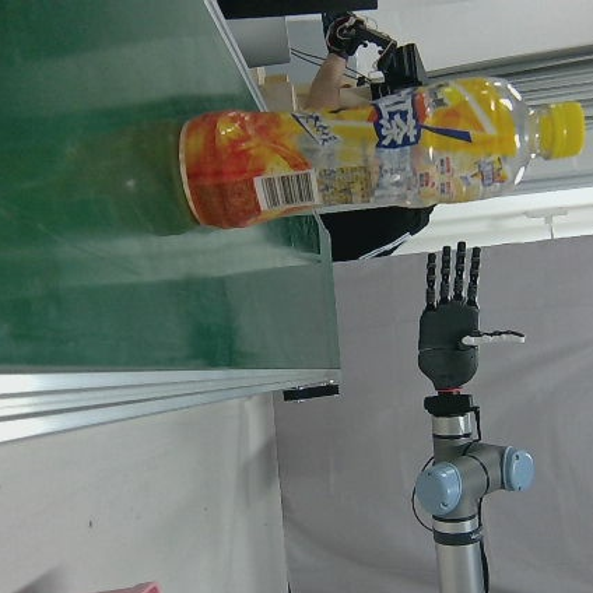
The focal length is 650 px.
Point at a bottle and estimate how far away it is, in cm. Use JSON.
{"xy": [456, 140], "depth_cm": 34.8}
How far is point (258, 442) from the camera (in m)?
1.403
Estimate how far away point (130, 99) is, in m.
0.285
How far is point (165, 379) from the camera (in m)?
0.298
